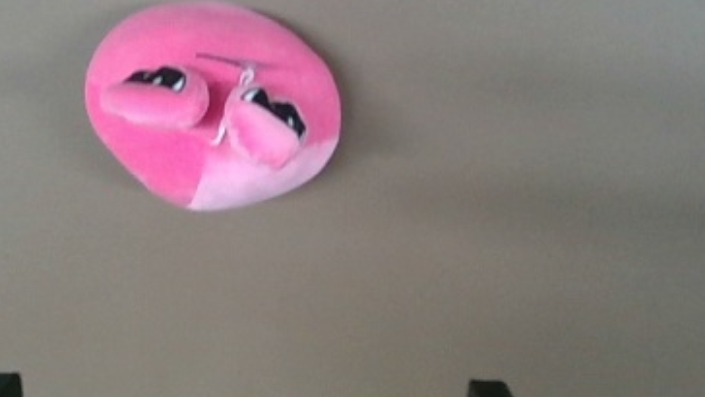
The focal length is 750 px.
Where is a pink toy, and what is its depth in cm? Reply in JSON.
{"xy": [212, 101], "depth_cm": 47.3}
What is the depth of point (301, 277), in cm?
65.4
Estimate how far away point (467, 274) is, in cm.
64.4
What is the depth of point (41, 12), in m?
0.612
